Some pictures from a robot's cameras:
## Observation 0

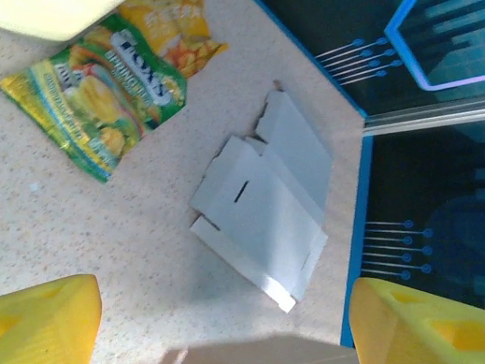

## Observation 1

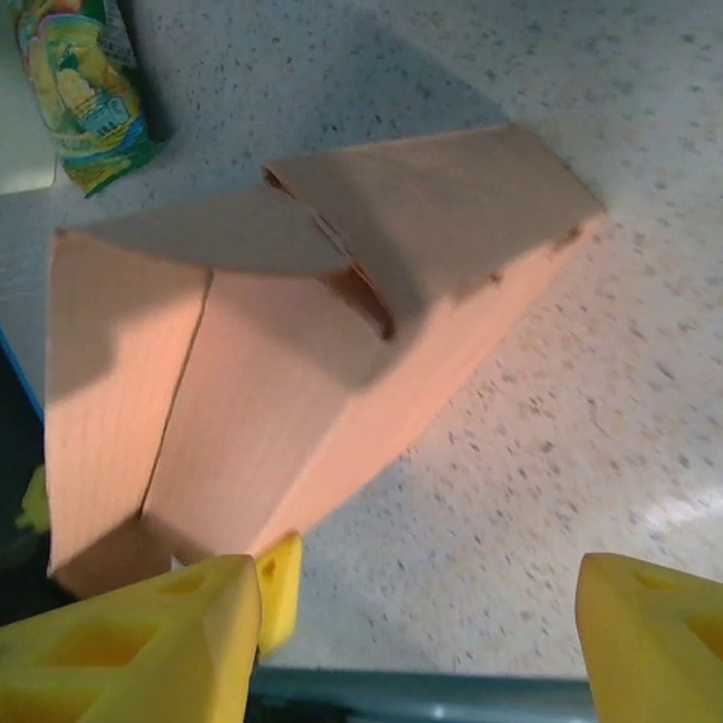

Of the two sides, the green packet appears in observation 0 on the left.
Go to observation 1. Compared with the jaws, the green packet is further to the left in the image.
